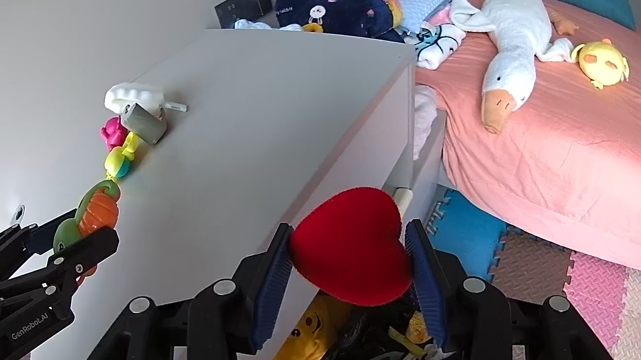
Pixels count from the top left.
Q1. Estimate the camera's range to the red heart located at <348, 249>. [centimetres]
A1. 10.5

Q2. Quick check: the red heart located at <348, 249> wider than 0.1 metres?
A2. no

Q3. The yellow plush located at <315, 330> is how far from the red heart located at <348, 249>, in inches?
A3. 30.7

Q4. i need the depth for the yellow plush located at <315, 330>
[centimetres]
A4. 72.9

